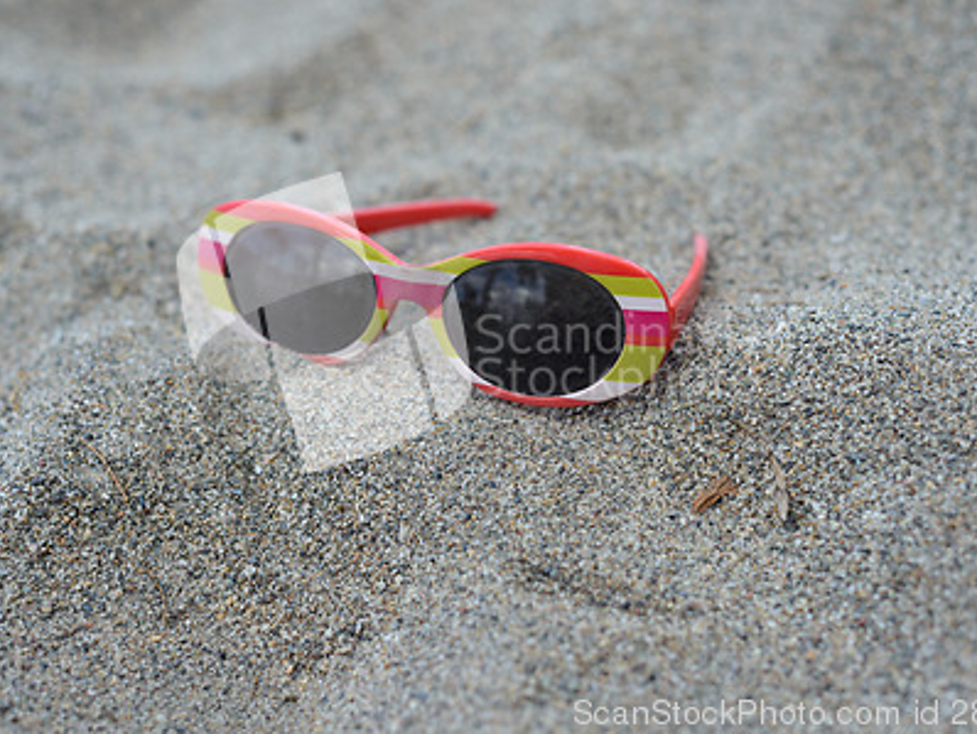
how long is the children's sunglasses located at x=460, y=298
Approx. 121 millimeters.

How much is the width of the sunglasses nose bridge located at x=411, y=288?
Approx. 17 millimeters.

How long is the pink frame located at x=435, y=283, measured along its longest visible side?
Approx. 119 millimeters.

narrower than 60 millimeters, the dark lens located at x=533, y=325? Answer yes or no.
Yes.

I want to know how far the sunglasses nose bridge located at x=411, y=288 is from the camera.
Approx. 281 millimeters.

